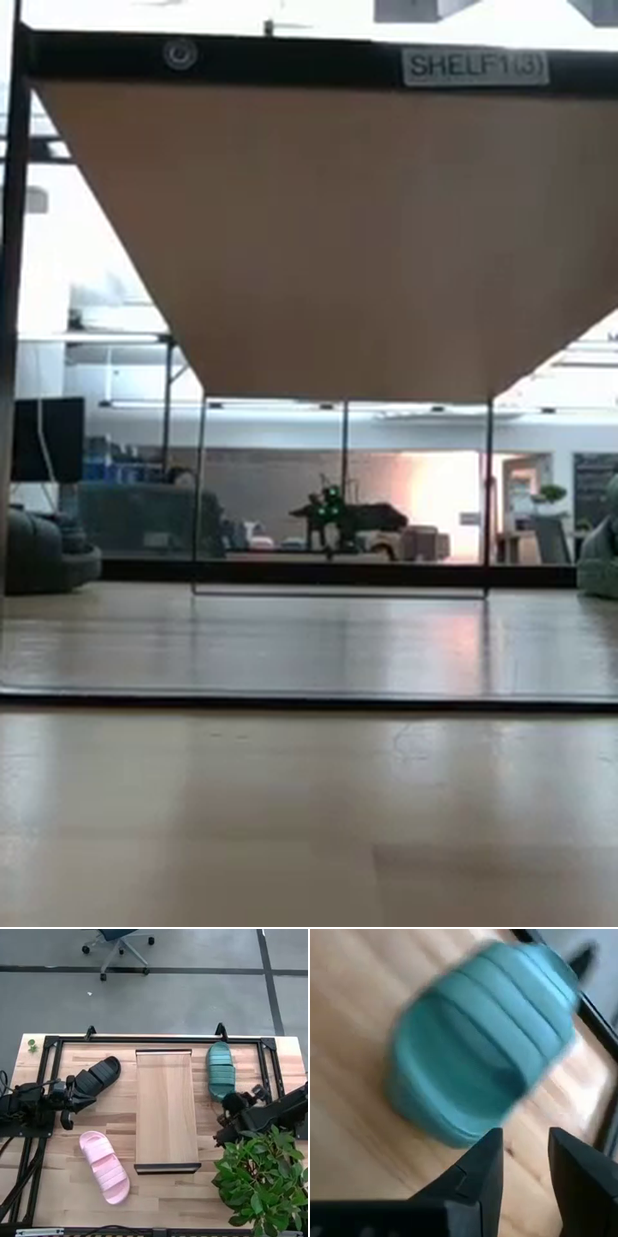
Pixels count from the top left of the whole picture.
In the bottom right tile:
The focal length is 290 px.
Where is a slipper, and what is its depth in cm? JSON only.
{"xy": [478, 1041], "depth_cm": 18.3}
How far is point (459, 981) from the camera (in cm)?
18.7
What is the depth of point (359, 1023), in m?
0.22
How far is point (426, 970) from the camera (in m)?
0.28
